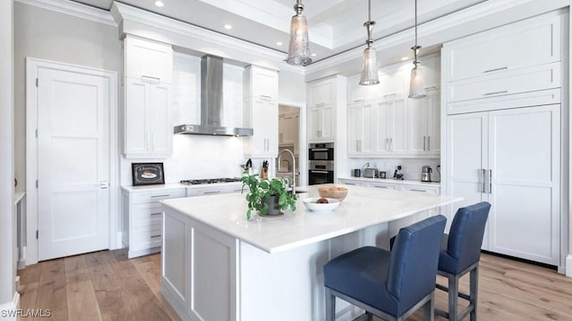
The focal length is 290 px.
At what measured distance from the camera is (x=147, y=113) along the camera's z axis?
3.78 metres

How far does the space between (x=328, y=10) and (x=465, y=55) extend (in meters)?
1.82

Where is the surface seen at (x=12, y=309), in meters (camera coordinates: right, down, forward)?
(-1.90, 1.03, 2.01)

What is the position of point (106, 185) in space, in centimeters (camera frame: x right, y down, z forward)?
(-231, 32, 375)

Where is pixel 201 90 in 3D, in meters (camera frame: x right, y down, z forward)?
(-1.30, -1.08, 4.47)

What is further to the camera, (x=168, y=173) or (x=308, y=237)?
(x=168, y=173)

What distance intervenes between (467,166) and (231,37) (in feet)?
12.3

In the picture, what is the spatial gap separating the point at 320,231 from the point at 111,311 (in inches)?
75.9

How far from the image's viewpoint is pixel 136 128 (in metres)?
3.69

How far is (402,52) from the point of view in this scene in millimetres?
4249

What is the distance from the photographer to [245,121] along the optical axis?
16.1 feet

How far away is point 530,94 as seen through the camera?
3161mm

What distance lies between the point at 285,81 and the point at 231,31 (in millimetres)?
1641

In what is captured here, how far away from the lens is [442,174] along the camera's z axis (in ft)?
12.9

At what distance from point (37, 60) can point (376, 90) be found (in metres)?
4.71

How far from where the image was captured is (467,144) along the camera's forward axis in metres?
3.68

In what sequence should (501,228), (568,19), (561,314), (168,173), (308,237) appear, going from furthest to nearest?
(168,173)
(501,228)
(568,19)
(561,314)
(308,237)

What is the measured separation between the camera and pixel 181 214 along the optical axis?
6.88 ft

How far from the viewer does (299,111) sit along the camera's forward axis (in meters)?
6.00

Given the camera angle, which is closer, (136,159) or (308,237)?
(308,237)

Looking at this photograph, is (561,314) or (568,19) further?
(568,19)

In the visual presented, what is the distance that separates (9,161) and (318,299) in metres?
2.32

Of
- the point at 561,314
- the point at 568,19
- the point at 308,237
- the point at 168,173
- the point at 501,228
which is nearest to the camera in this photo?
the point at 308,237
